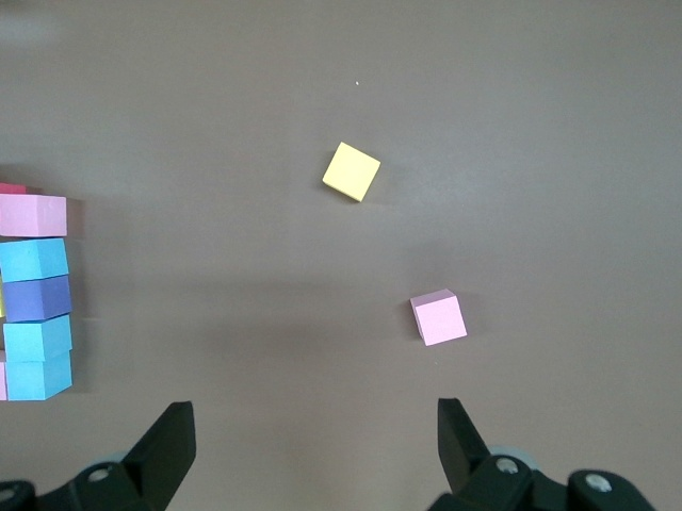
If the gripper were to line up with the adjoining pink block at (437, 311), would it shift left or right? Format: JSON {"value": "right"}
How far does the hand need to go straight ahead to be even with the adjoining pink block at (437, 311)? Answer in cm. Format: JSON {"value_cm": 41.3}
